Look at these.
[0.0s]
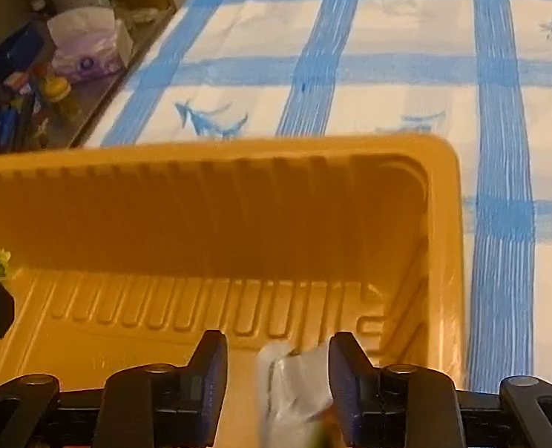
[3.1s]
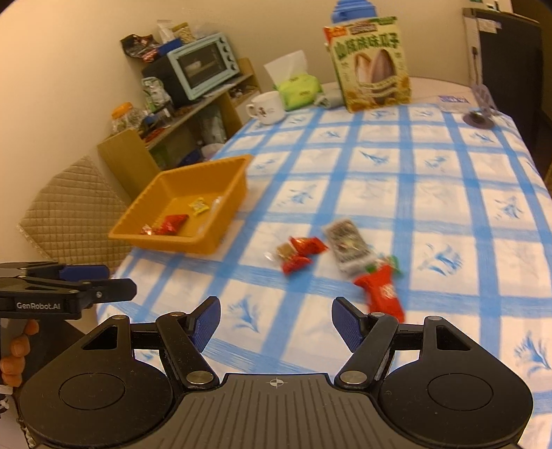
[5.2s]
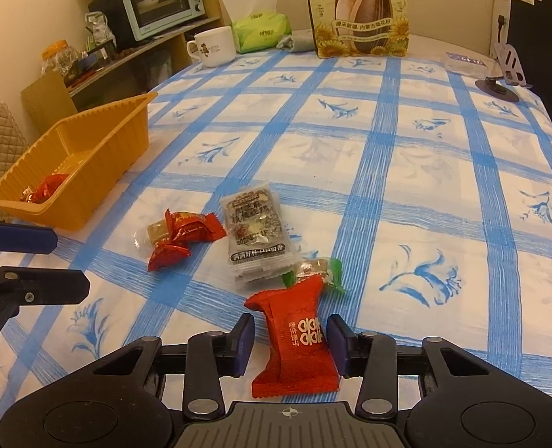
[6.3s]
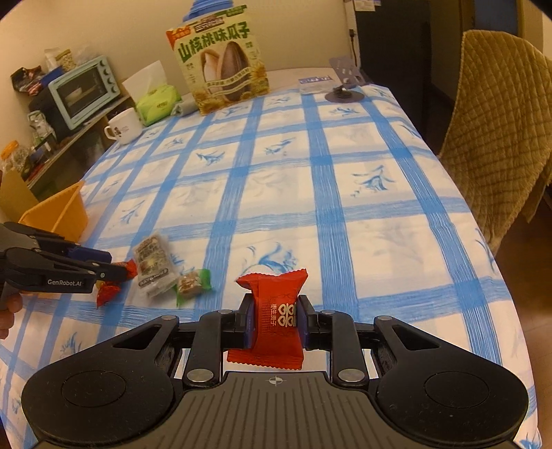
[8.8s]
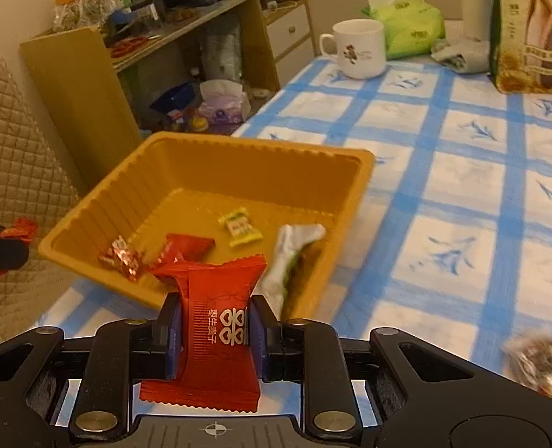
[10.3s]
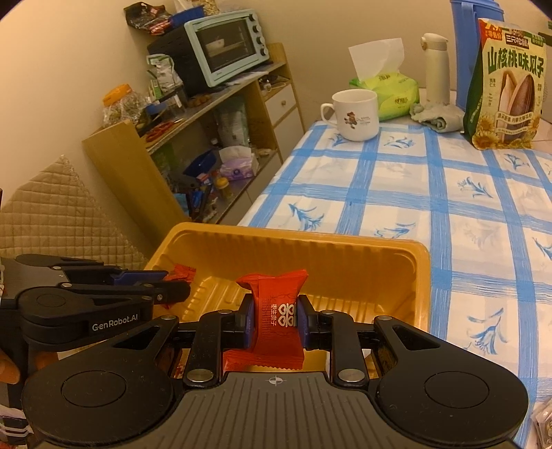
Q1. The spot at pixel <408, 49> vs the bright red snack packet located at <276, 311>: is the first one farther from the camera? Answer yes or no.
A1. Yes.

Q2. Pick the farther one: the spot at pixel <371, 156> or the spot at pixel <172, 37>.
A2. spot at pixel <172, 37>

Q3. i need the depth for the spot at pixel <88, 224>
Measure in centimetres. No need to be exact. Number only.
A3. 64

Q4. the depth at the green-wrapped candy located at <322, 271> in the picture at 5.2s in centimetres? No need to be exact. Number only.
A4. 18

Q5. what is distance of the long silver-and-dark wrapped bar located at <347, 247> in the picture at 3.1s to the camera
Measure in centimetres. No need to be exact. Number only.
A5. 31

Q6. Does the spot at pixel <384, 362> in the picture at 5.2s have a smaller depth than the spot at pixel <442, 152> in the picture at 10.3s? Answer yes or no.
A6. Yes.

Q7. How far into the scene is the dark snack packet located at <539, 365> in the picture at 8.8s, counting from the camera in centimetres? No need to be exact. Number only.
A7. 24

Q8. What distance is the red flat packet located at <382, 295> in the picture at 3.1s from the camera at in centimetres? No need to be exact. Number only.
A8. 25

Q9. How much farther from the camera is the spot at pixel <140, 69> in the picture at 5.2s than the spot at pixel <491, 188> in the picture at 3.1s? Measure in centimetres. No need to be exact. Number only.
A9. 93

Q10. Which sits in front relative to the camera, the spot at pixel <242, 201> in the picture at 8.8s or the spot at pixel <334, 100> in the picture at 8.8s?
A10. spot at pixel <242, 201> in the picture at 8.8s

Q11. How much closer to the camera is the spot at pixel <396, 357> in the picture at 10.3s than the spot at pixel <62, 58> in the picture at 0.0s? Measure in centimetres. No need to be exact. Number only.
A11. 89

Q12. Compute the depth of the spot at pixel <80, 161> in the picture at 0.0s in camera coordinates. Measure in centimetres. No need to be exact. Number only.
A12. 25

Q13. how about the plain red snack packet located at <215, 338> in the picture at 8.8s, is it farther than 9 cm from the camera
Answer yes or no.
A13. Yes.

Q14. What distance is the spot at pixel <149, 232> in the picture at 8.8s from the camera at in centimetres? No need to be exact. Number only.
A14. 44

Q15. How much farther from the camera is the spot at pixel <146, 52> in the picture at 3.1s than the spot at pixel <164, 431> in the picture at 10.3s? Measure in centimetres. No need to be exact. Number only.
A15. 104

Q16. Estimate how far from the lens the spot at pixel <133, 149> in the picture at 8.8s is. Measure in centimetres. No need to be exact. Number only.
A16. 94

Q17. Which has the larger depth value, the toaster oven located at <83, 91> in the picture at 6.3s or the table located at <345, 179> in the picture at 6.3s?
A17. toaster oven

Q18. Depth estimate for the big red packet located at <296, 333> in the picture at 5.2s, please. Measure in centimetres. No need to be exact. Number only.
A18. 14

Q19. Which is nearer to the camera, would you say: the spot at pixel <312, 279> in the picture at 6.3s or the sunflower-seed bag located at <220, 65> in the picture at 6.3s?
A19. spot at pixel <312, 279> in the picture at 6.3s

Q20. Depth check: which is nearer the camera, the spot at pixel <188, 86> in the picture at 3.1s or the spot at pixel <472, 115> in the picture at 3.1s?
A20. spot at pixel <472, 115> in the picture at 3.1s

